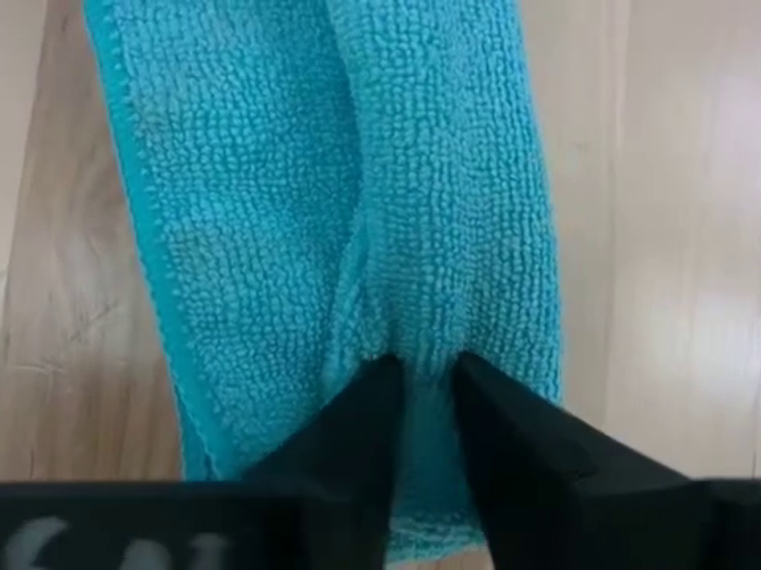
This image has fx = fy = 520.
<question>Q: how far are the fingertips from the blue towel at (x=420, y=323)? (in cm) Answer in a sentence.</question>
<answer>The blue towel at (x=420, y=323) lies roughly 2 centimetres from the fingertips.</answer>
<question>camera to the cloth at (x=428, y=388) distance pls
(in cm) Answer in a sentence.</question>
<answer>From where the picture was taken, the cloth at (x=428, y=388) is about 10 centimetres away.</answer>
